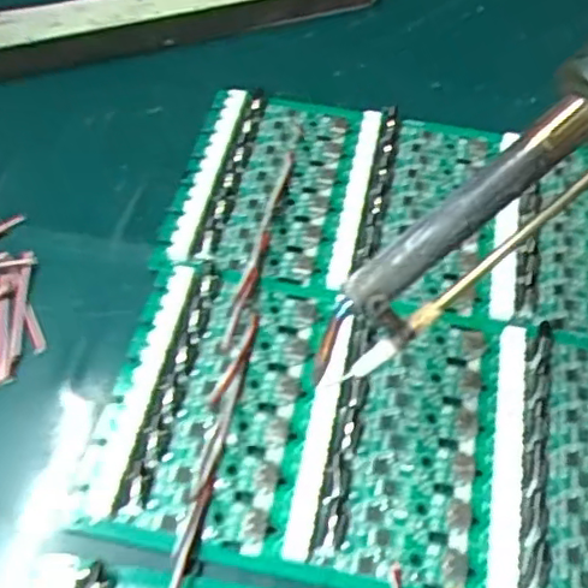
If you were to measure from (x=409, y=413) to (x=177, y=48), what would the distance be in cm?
22.0

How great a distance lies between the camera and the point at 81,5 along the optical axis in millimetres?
349

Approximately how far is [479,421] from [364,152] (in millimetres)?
129

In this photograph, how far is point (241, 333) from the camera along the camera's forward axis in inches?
10.62

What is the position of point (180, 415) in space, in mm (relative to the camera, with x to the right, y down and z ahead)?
(-39, 42, 251)

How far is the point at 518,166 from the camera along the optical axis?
19.3 cm

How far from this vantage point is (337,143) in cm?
32.1

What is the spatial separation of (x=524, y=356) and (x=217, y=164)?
150mm

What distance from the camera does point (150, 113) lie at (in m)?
0.34

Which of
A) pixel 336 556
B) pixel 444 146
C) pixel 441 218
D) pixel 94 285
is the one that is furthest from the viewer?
pixel 444 146

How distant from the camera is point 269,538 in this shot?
0.752 feet

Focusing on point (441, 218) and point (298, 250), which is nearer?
point (441, 218)

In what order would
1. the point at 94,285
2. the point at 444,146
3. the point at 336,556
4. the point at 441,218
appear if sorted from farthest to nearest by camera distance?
the point at 444,146
the point at 94,285
the point at 336,556
the point at 441,218

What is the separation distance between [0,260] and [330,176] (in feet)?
0.46

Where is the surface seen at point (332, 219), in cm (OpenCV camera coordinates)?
(1.6, -3.1, 29.8)

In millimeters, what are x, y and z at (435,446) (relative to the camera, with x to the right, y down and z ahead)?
(49, 52, 246)

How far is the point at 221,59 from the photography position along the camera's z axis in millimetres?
357

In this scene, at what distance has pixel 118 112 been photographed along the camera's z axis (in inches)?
13.19

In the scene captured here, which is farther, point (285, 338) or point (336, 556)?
point (285, 338)

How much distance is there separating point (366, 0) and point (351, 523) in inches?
10.75

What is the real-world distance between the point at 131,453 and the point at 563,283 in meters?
0.18

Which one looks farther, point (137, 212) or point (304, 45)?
point (304, 45)

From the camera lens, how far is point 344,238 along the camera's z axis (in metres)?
0.29
